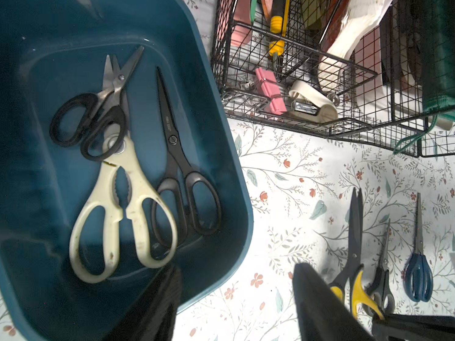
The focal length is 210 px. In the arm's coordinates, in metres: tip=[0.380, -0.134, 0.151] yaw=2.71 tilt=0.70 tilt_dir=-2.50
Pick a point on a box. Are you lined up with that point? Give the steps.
Box: at (4, 38)
Spot straight below the gripper: (188, 226)
Error right in the image ≈ -0.151 m
Error up in the image ≈ 0.148 m
Image right, in the arm's axes = (cos(yaw), sin(yaw)) = (cos(2.71), sin(2.71)) = (-0.908, 0.418)
Image up, in the arm's axes = (-sin(yaw), cos(yaw)) = (-0.418, -0.908)
Move = error right · image right + error up · image up = -0.151 · (-0.908, 0.418) + 0.148 · (-0.418, -0.908) = (0.075, -0.198) m
Goal = tip + move = (0.380, -0.134) + (0.075, -0.198) = (0.455, -0.332) m
Length of the move = √(0.075² + (-0.198)²) = 0.212 m
Lined up (within 0.02 m)? 0.212 ≥ 0.02, so no
